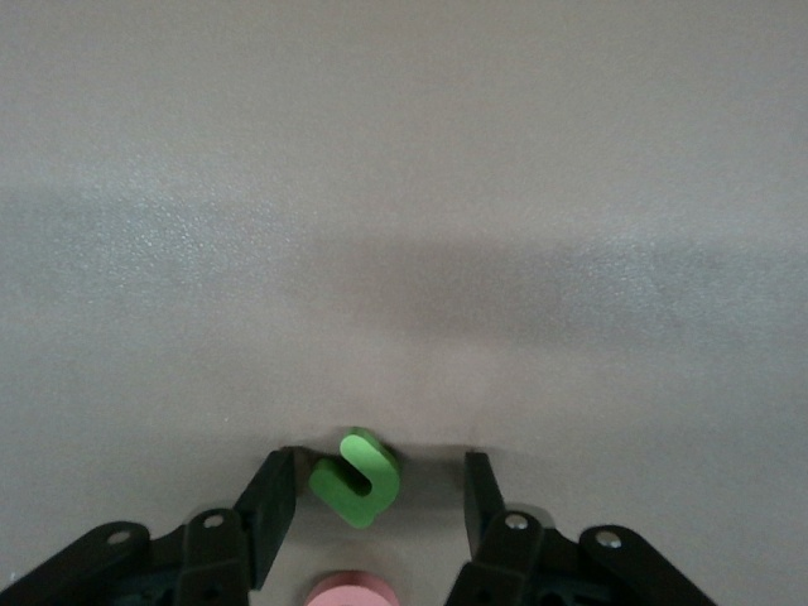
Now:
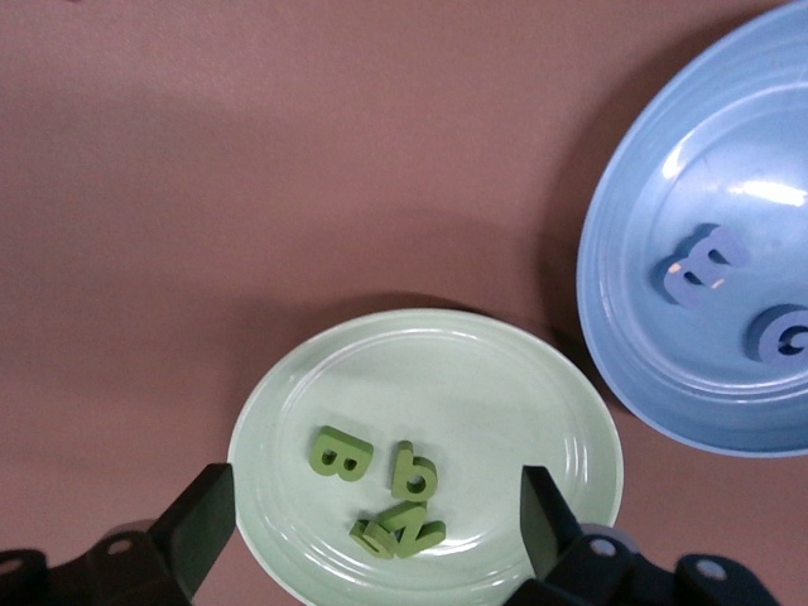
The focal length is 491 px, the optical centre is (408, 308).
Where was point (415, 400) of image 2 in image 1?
out of view
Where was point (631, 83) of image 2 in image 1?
out of view
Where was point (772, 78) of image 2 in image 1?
out of view
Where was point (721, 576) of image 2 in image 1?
on the gripper
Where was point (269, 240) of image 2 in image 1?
out of view
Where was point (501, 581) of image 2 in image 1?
out of view
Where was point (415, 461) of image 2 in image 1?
out of view
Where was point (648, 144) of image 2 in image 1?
out of view
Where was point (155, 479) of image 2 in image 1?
out of view
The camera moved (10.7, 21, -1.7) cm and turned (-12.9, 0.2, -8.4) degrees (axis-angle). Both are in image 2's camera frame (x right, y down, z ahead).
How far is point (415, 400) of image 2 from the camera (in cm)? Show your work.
Match in image 1: out of view, so can't triangulate
Depth by eye ≈ 25.5 cm
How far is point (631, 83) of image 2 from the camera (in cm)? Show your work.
Match in image 1: out of view, so can't triangulate
Depth by eye ≈ 21.1 cm
